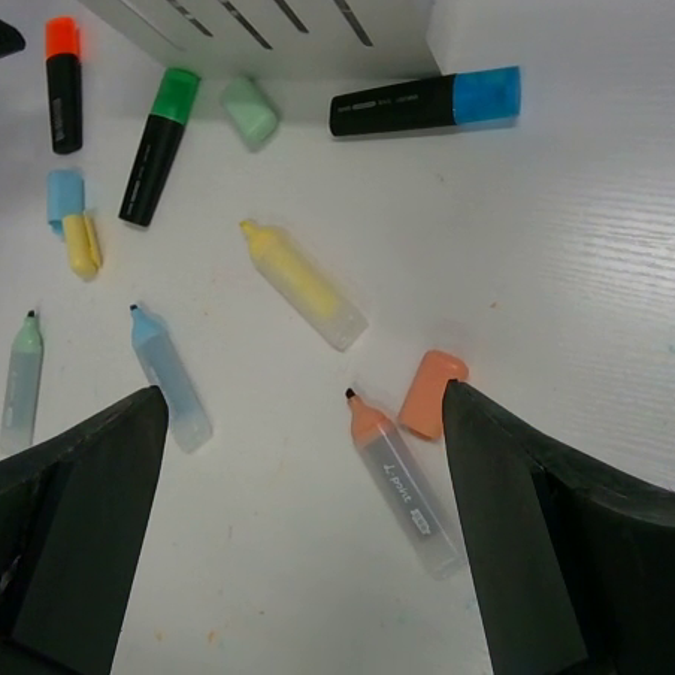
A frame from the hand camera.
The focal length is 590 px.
How far is the yellow highlighter seen at [288, 271] beyond where the jaws currently end, along the gripper axis?
157 mm
How far is the blue-capped marker seen at [486, 96] laterally from where the fingertips are?
right: 88 mm
Check whether the green-capped marker seen at [173, 103] lies right of the TCP. Reply YES or NO.
NO
